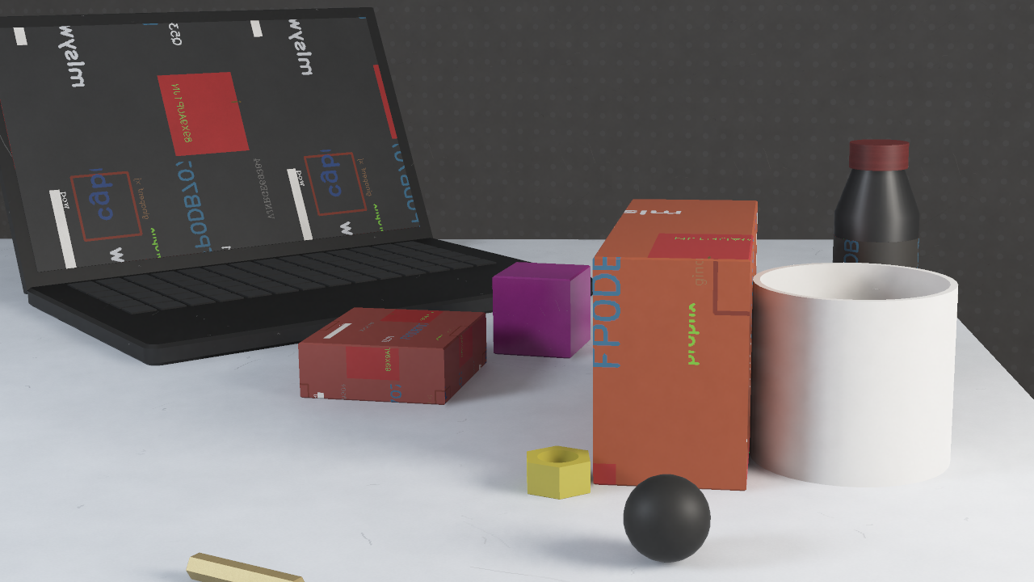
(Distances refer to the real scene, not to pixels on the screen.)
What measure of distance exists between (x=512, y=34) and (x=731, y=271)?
103.84 inches

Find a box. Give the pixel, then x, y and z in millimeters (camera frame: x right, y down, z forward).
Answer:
(674, 343), at (64, 21, 624)

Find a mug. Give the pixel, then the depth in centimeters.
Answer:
[852, 373], 62.6 centimeters

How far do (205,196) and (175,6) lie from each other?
8.189 feet

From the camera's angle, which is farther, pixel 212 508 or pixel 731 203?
pixel 731 203

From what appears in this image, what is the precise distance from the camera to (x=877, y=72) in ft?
9.709

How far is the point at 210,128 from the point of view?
3.631ft

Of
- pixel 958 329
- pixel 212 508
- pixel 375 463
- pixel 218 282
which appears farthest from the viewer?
pixel 218 282

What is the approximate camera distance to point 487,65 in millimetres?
3230

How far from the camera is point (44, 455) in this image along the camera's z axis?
2.267ft

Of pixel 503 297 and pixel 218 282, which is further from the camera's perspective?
pixel 218 282

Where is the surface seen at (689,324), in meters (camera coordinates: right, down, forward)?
(0.069, 0.013, 0.621)

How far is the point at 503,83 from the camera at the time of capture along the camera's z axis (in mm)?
3226

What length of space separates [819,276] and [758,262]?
43.0 centimetres

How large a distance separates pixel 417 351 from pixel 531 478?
15.0cm

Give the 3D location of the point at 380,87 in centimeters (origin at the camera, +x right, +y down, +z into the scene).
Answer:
(-10.5, -15.6, 119.3)

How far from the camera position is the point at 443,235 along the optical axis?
10.956 ft

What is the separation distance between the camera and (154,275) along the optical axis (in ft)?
3.405

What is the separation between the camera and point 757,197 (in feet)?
10.126
